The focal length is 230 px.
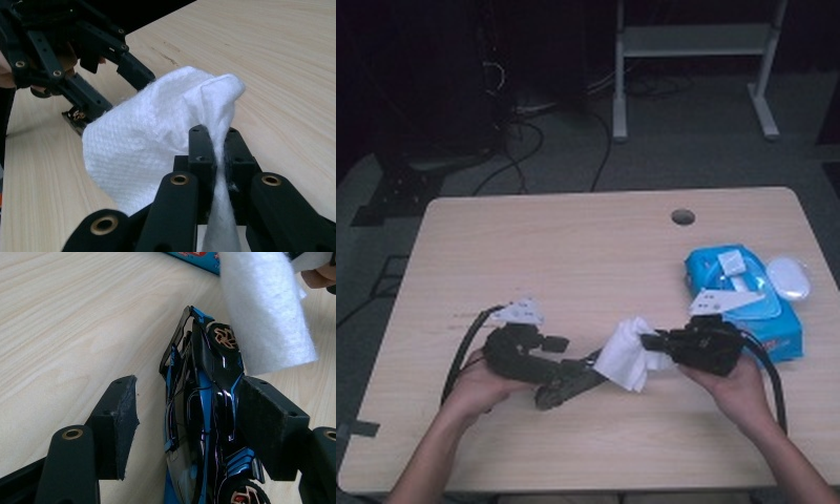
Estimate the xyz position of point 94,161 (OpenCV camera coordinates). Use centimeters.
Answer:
(-3.6, 1.7, 11.6)

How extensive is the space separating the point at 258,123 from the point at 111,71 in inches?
10.58

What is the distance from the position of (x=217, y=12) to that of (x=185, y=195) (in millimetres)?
460

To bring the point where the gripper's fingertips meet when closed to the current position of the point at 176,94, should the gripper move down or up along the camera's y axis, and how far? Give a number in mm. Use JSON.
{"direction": "up", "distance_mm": 22}

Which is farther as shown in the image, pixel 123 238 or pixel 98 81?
pixel 98 81

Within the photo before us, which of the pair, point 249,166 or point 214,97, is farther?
point 214,97

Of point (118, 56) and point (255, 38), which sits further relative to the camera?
point (255, 38)

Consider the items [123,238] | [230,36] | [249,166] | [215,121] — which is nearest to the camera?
[123,238]

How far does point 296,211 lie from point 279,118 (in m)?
0.18

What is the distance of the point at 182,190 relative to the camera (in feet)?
0.21

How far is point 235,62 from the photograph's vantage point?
0.30m

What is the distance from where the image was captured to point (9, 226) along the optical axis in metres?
0.23

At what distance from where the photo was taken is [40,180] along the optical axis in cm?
26.1

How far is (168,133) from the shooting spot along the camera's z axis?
10.7 cm

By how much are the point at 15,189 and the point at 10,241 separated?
0.205ft

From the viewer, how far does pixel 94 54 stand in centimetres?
22.6

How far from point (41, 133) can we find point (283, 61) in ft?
1.09

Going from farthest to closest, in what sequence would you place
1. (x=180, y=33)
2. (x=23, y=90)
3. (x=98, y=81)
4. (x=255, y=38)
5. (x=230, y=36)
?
(x=23, y=90) → (x=180, y=33) → (x=98, y=81) → (x=230, y=36) → (x=255, y=38)

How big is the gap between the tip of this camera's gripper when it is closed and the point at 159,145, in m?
0.02

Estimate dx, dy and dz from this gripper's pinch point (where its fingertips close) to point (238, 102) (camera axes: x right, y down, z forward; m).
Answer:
(0.060, -0.033, 0.137)

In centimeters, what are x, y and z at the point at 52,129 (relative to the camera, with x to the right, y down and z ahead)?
(-15.5, 0.5, 32.5)

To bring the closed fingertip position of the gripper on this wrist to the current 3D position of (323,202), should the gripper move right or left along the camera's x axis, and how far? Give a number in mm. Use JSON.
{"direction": "right", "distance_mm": 92}

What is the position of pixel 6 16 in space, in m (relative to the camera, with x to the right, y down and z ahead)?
(-0.124, -0.085, 0.188)

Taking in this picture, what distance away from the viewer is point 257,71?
276 millimetres

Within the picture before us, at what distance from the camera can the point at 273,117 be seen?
219mm

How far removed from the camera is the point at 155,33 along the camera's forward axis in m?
0.46

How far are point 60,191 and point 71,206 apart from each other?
27mm
